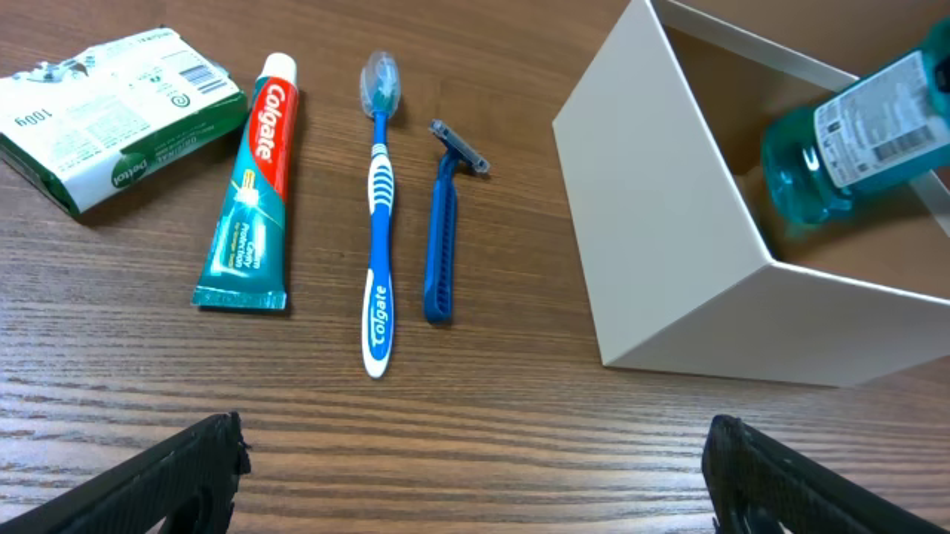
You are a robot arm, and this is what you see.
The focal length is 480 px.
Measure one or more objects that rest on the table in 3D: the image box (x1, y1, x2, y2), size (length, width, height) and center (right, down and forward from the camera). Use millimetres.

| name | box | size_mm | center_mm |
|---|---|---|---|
| toothpaste tube | [191, 53, 298, 310] | [135, 32, 21] | [-95, -44, 222] |
| blue toothbrush | [361, 50, 401, 378] | [181, 20, 23] | [-48, -36, 238] |

